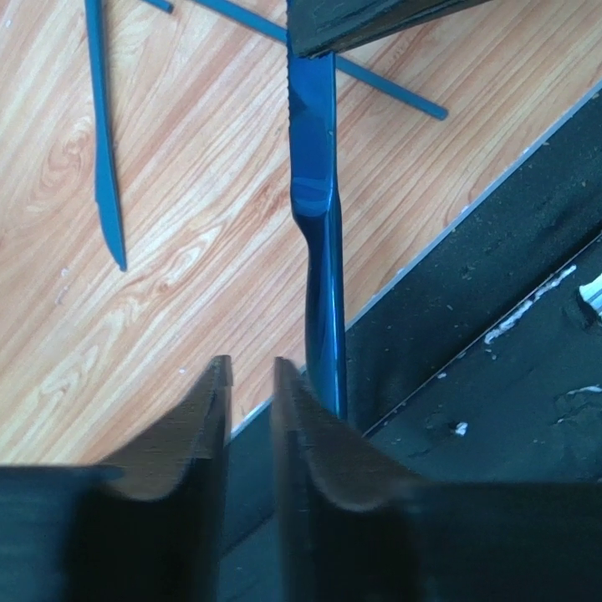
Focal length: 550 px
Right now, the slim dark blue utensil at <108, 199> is 6.4 in from the gripper tips.
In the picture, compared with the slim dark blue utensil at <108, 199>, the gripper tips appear lower.
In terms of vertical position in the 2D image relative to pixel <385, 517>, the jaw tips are further up.
